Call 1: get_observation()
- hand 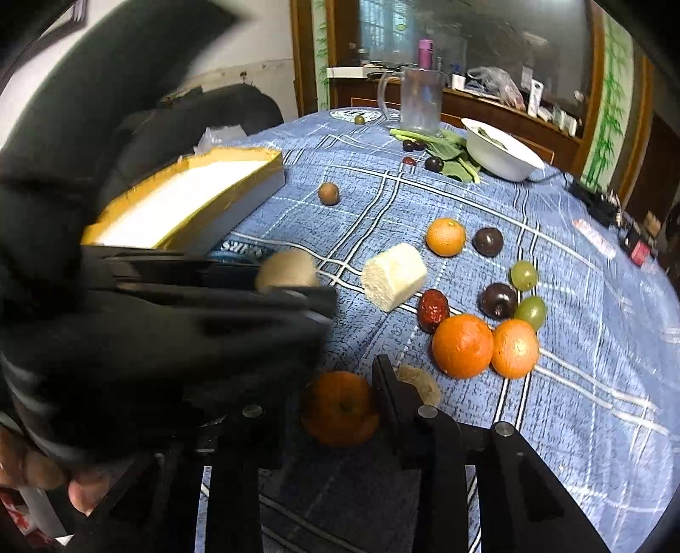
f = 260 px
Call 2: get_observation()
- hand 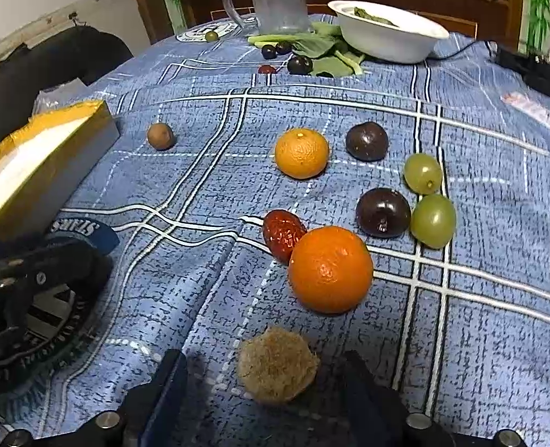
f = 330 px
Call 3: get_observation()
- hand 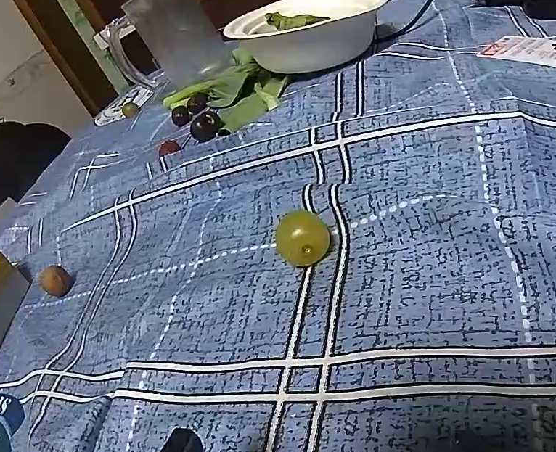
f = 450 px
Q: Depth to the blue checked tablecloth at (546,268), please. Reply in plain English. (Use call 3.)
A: The camera is separated from the blue checked tablecloth at (546,268) by 129 millimetres.
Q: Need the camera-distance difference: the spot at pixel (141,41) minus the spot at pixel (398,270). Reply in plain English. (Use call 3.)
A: Relative to the camera, the spot at pixel (141,41) is deeper than the spot at pixel (398,270) by 1095 millimetres.
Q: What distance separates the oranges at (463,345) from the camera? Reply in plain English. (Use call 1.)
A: The oranges at (463,345) appear at a camera distance of 119 millimetres.
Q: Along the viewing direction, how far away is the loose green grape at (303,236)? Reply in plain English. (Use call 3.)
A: The loose green grape at (303,236) sits 192 millimetres from the camera.
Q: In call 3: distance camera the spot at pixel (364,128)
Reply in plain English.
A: The camera's distance to the spot at pixel (364,128) comes out to 234 millimetres.
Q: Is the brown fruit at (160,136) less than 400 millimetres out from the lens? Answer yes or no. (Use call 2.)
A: Yes.
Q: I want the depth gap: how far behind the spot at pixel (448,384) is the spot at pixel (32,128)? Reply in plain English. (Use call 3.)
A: The extra depth of the spot at pixel (32,128) over the spot at pixel (448,384) is 1182 millimetres.
